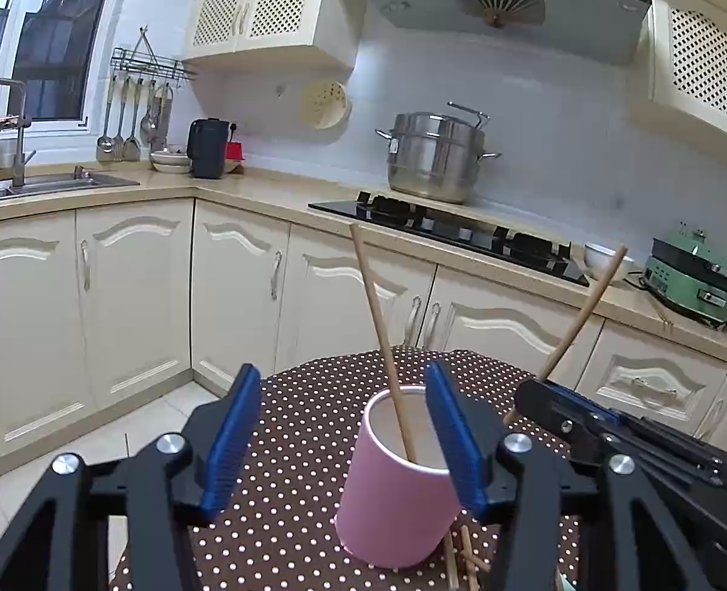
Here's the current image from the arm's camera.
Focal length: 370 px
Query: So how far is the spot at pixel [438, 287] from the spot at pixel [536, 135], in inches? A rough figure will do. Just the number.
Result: 30
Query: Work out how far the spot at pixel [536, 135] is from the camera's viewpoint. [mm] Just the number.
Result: 1125
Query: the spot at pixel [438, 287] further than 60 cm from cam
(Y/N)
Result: Y
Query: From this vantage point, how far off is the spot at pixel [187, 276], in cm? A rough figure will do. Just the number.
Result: 119
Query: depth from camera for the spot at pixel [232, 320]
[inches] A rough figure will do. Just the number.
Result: 45
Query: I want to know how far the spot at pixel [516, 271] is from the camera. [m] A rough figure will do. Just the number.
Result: 0.75
